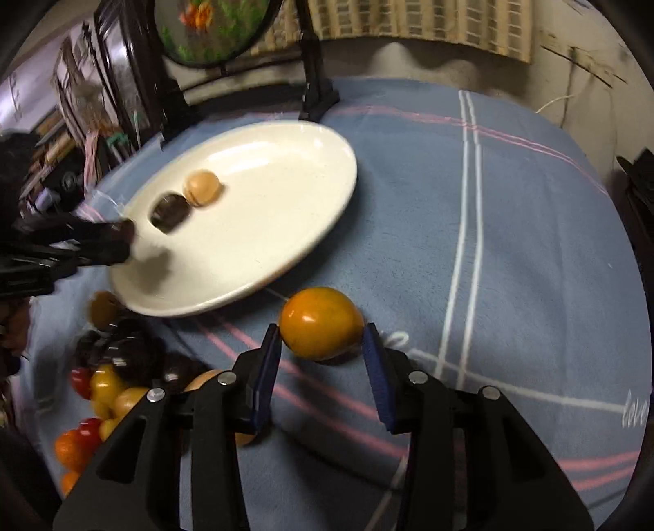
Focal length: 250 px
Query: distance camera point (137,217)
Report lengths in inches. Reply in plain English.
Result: From the viewpoint of this photo, point (137,217) is 9.0 inches away.
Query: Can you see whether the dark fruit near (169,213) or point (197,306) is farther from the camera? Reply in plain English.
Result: As for the dark fruit near (169,213) and point (197,306), the farther away is the dark fruit near (169,213).
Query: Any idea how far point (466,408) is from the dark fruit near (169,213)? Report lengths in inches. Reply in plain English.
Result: Point (466,408) and the dark fruit near (169,213) sit about 10.5 inches from each other.
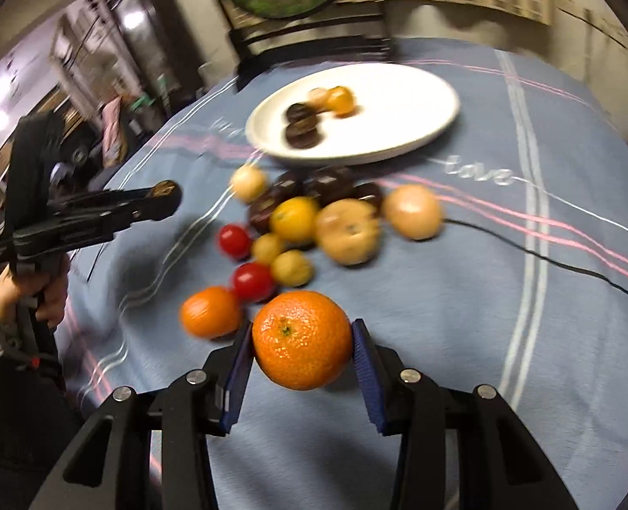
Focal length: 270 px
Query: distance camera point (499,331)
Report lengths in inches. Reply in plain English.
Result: From the viewpoint of this photo, point (499,331) is 5.3 inches away.
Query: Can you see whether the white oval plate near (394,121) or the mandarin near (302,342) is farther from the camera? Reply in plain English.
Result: As for the white oval plate near (394,121) and the mandarin near (302,342), the farther away is the white oval plate.
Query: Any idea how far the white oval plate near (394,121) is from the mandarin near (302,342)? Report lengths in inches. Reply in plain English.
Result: The white oval plate near (394,121) and the mandarin near (302,342) sit about 10.8 inches from each other.
